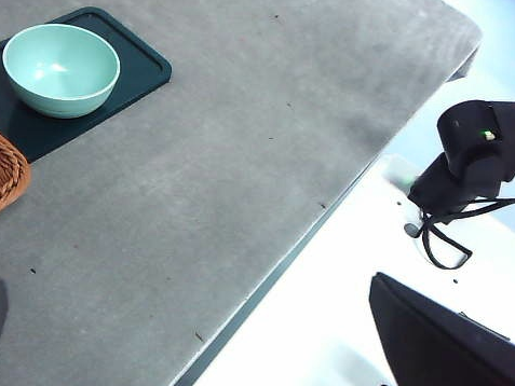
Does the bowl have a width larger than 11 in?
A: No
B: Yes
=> A
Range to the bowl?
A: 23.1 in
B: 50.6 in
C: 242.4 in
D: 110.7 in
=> A
